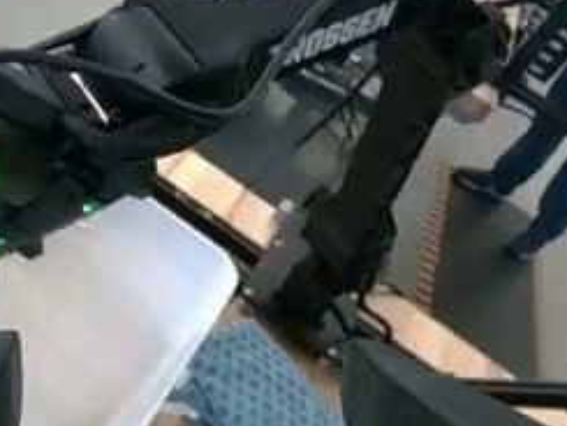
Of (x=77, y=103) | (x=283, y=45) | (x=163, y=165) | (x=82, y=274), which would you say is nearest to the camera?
(x=77, y=103)

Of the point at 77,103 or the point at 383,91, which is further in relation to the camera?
the point at 383,91

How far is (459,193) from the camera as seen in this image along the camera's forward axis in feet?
11.39

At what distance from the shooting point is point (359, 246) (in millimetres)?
755

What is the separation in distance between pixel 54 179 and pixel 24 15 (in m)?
2.54

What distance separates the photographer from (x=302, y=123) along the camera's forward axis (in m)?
2.90

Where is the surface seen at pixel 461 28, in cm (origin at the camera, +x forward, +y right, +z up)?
(53.3, 11.3, 12.1)

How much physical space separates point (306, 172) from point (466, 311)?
29.82 inches

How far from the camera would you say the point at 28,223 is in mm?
390

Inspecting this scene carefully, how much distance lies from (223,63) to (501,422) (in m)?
0.32

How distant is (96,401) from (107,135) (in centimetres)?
31.6

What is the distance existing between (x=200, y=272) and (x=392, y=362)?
1.439 feet

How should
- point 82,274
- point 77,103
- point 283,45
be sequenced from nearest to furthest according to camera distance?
point 77,103
point 283,45
point 82,274

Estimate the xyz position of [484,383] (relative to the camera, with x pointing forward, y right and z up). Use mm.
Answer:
(823, 201, -176)

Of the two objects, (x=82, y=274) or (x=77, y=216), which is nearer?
(x=77, y=216)

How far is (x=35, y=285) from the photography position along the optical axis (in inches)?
23.35

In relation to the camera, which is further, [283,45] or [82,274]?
[82,274]

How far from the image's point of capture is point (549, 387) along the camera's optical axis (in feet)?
2.59

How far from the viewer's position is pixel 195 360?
2.136 ft

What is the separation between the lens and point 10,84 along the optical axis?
1.065 ft

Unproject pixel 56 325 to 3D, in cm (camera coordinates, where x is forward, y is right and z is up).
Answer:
(60.0, -18.8, -9.3)

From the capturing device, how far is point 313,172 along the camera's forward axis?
2.69m

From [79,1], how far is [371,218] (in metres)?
2.54
